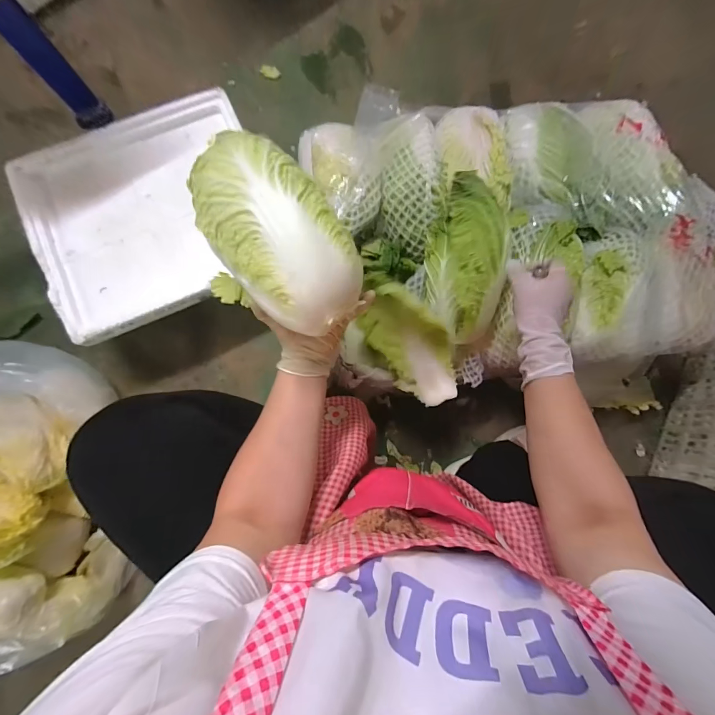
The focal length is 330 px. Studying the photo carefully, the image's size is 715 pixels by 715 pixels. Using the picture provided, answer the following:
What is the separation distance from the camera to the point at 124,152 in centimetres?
67.7

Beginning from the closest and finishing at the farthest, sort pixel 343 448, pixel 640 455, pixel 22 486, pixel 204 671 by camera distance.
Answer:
pixel 204 671 → pixel 343 448 → pixel 22 486 → pixel 640 455

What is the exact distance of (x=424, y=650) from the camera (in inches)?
8.31

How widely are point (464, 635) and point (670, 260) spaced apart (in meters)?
0.668

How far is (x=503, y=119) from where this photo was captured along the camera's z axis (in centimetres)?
62.6

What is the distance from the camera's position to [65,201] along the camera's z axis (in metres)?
0.681

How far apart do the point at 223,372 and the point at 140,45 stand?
2.770ft

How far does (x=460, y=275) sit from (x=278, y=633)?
0.467 m

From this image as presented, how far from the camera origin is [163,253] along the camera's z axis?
681 millimetres

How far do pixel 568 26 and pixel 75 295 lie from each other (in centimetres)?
133.6

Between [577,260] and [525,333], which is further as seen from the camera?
[577,260]

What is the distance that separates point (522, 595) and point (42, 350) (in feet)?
3.026

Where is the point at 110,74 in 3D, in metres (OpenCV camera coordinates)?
(-0.617, -0.707, 0.834)

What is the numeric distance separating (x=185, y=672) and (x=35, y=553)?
0.688 meters

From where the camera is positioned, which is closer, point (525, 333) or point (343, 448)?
point (525, 333)

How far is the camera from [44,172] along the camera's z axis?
67.4 cm

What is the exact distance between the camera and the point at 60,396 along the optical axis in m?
0.621

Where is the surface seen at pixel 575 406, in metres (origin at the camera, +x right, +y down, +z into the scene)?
(0.245, 0.055, 0.376)

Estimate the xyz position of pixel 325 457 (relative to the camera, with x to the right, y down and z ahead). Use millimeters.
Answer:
(-47, 146, 488)

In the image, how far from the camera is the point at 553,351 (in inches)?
15.60

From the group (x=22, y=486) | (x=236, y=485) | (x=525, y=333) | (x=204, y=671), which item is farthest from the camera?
(x=22, y=486)

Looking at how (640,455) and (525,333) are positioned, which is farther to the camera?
(640,455)

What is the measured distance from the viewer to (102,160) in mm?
678
